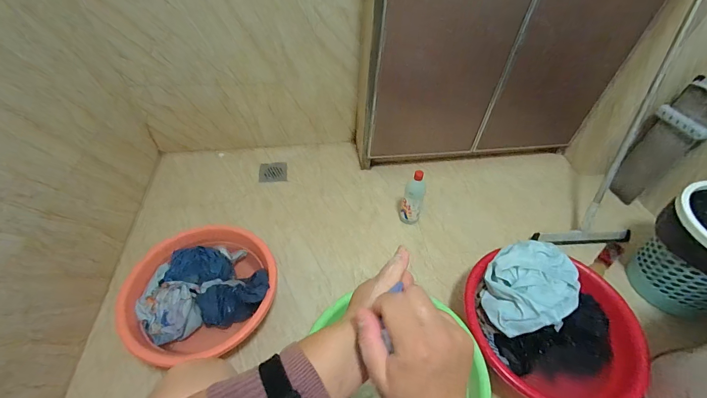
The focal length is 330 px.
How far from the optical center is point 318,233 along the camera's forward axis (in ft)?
3.276

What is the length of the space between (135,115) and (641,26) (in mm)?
1525

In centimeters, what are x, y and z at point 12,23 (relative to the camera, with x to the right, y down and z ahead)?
(-69.5, -35.8, 66.7)

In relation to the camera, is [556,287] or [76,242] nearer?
[556,287]

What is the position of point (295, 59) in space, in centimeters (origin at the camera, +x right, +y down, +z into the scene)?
(-17.8, -42.8, 100.6)

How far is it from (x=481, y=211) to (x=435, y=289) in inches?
13.05

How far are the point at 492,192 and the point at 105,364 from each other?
1.184m

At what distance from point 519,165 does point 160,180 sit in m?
1.292

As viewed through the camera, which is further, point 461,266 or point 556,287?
point 461,266

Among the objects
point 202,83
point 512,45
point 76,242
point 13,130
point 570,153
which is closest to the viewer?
point 13,130

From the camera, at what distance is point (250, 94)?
1060 millimetres

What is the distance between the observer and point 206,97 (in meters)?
1.048

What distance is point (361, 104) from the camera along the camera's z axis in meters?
1.146

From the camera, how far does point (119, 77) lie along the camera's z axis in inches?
38.18

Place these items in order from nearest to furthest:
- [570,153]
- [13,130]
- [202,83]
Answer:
[13,130] < [202,83] < [570,153]

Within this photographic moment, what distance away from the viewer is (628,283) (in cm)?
89.2

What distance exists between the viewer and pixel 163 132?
1156 mm

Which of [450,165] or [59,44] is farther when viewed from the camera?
[450,165]

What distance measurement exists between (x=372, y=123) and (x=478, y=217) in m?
0.451

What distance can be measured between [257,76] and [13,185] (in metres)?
0.636

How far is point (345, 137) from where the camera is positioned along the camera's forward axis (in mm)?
1215

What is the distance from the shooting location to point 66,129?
0.751 metres

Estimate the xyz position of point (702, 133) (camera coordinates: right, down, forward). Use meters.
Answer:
(0.917, -0.172, 0.860)
